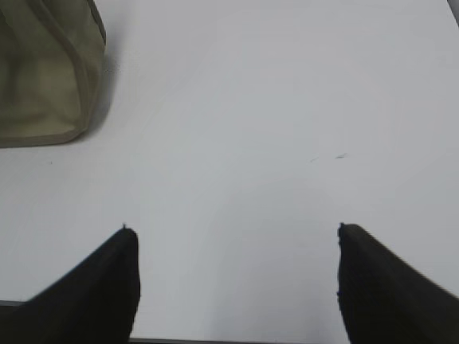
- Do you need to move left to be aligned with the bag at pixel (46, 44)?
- Yes
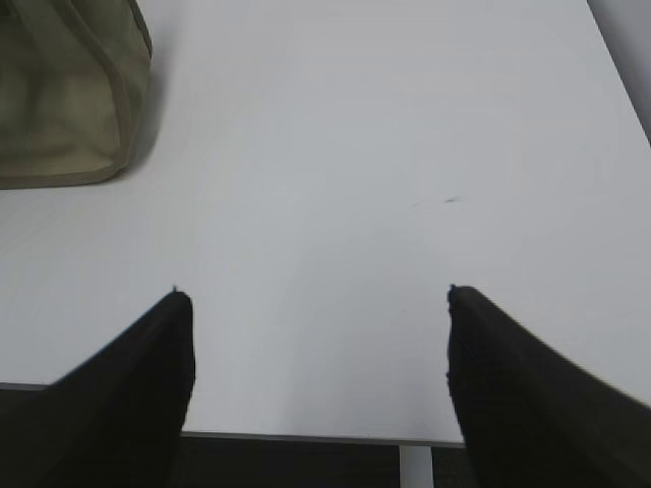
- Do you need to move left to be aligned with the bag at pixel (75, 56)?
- Yes
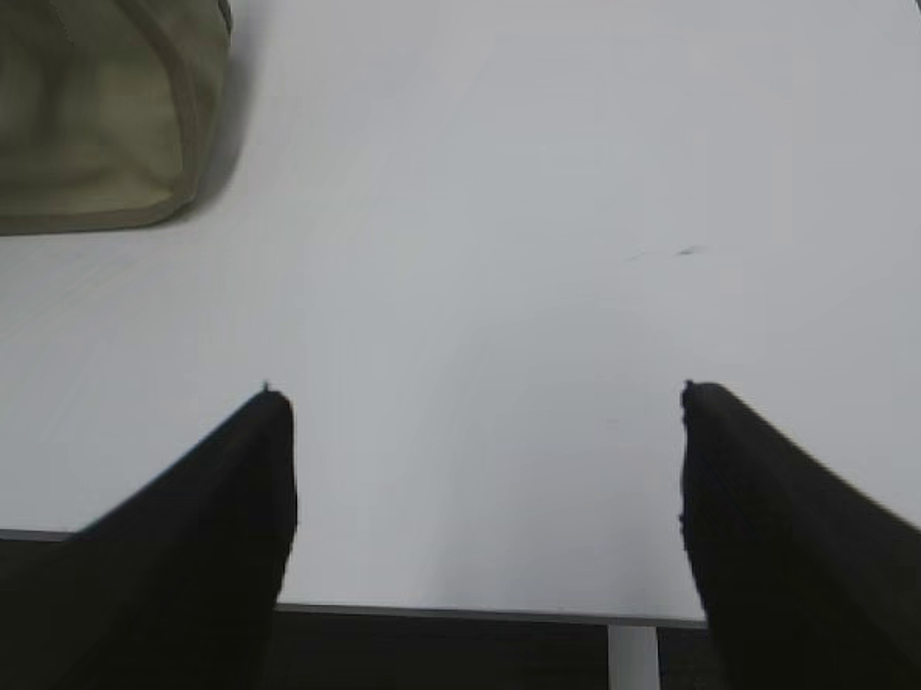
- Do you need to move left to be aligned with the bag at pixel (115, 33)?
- Yes
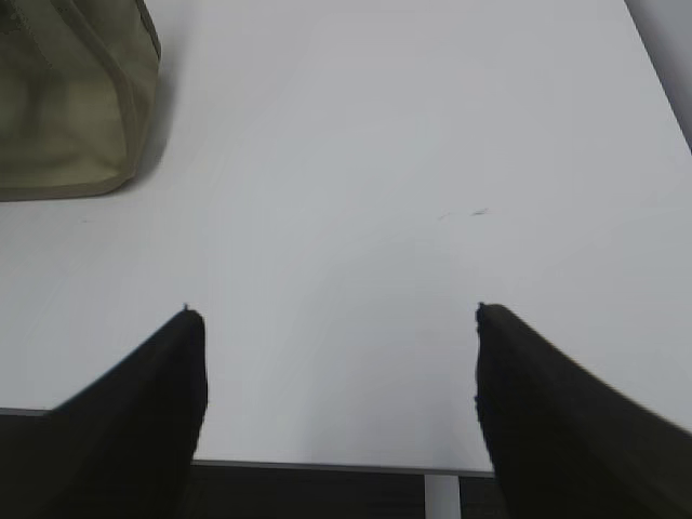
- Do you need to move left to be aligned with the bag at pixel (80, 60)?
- Yes
